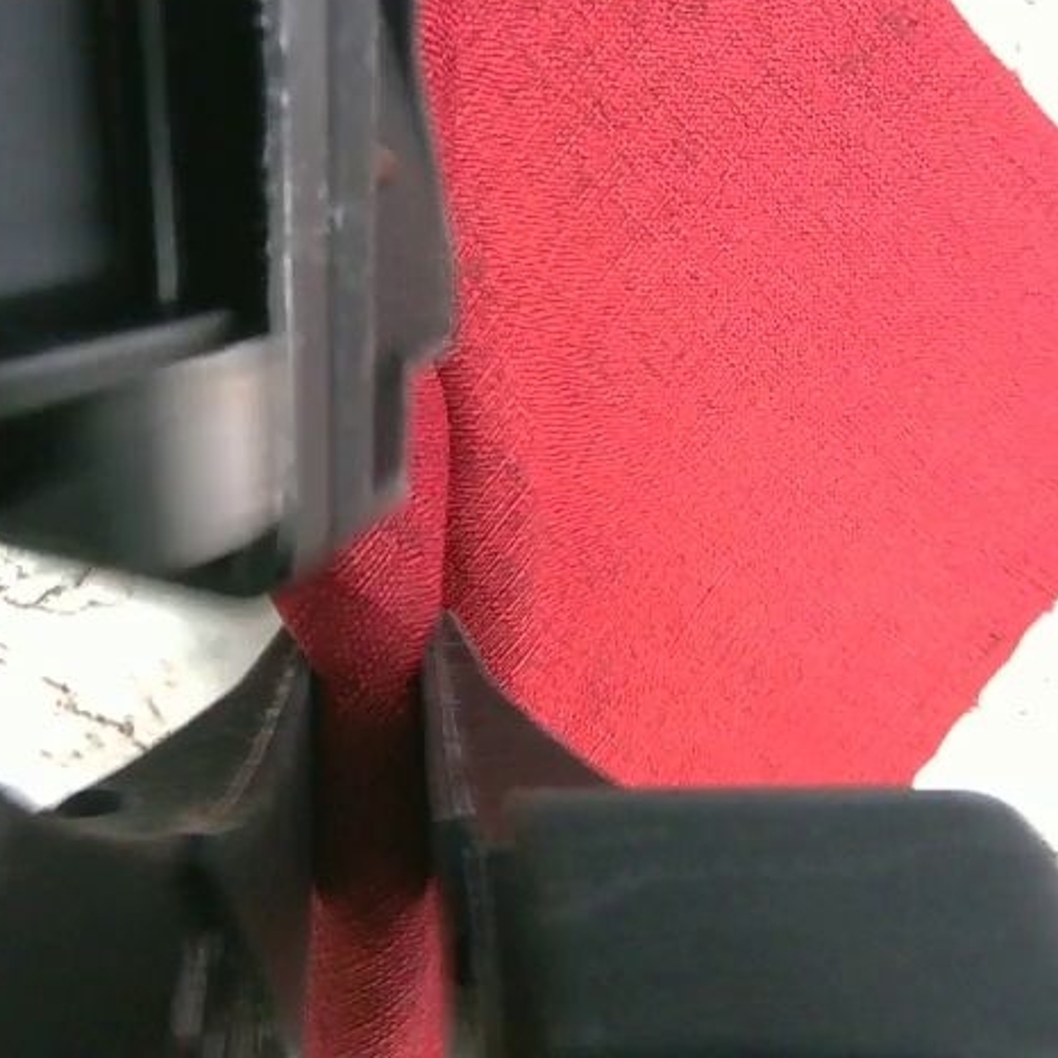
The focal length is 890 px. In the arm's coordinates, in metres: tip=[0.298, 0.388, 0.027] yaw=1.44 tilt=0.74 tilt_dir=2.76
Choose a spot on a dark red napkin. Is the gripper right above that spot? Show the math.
Dark red napkin: at (777, 412)
Going straight down, the gripper lands at: (376, 635)
Offset right in the image ≈ 0.080 m
Offset up in the image ≈ 0.035 m
Image right, in the arm's axes = (cos(yaw), sin(yaw)) = (cos(1.44), sin(1.44)) = (0.130, 0.991)
Image up, in the arm's axes = (-sin(yaw), cos(yaw)) = (-0.991, 0.130)
Move = offset right × image right + offset up × image up = 0.080 × (0.130, 0.991) + 0.035 × (-0.991, 0.130) = (-0.024, 0.084) m
Goal = tip + move = (0.298, 0.388) + (-0.024, 0.084) = (0.274, 0.472) m
Length of the move = √((-0.024)² + 0.084²) = 0.087 m
Lined up (within 0.02 m)? 0.087 ≥ 0.02, so no
